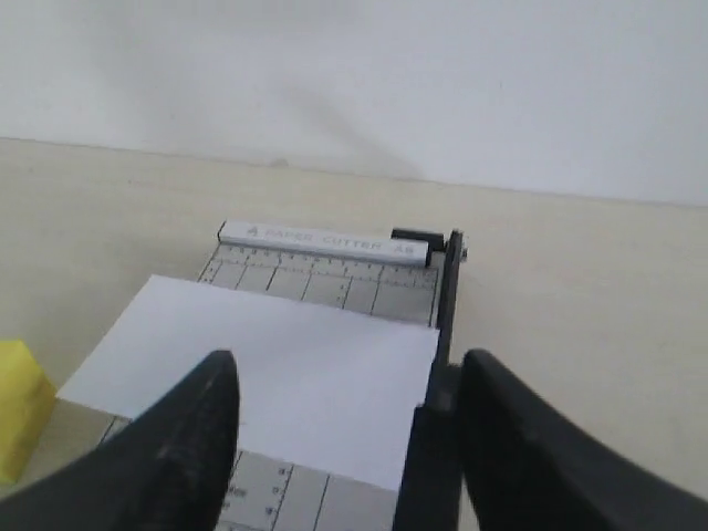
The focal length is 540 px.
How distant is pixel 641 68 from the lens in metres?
0.412

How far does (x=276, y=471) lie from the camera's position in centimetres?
29.1

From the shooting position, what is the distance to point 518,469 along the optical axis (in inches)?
3.33

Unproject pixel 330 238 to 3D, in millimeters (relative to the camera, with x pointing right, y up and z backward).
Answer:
(-17, 3, -413)

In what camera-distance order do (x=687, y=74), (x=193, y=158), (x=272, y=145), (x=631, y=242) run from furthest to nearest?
(x=193, y=158) > (x=272, y=145) > (x=631, y=242) > (x=687, y=74)

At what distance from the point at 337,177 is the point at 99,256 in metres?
0.233

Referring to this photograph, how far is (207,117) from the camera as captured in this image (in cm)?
55.2

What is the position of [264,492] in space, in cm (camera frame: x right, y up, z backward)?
(-4.5, -12.9, -28.3)

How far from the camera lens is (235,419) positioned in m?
0.113

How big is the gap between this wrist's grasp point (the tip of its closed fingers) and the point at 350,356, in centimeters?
22.6

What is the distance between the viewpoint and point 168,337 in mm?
361

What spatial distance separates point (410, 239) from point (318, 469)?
7.29 inches

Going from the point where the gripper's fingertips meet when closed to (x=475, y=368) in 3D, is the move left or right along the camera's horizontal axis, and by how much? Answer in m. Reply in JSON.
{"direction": "right", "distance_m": 0.025}

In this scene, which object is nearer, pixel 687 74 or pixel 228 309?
pixel 228 309

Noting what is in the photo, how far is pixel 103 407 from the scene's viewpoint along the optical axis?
324mm

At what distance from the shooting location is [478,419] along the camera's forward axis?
4.07 inches

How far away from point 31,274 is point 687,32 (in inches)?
21.50

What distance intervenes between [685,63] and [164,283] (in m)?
0.412

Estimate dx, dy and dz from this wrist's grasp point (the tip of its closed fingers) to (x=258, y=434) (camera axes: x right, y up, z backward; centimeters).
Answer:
(-5.2, -7.6, -18.7)

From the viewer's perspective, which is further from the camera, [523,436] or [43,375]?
[43,375]

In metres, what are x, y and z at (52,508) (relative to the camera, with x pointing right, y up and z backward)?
(-0.034, -0.030, -0.062)

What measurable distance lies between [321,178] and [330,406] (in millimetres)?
284

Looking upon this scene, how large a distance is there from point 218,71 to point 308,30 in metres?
0.104

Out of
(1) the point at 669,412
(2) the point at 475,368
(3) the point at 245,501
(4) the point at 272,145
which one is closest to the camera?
(2) the point at 475,368

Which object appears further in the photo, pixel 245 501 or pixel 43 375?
pixel 43 375

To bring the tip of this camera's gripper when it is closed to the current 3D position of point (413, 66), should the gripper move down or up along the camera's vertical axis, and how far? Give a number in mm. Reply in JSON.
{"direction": "up", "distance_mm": 179}

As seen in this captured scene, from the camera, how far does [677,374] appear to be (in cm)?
36.3
